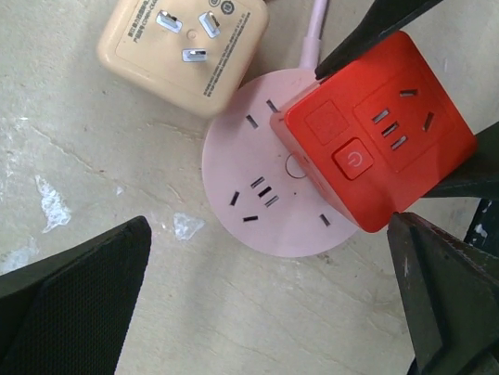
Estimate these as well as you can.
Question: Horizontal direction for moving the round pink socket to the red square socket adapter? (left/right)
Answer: Right

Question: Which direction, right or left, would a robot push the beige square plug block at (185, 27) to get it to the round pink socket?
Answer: Right

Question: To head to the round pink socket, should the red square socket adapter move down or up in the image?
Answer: Down

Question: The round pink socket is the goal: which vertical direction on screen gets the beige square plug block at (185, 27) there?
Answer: Down

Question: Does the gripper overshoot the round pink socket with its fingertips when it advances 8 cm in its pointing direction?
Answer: Yes

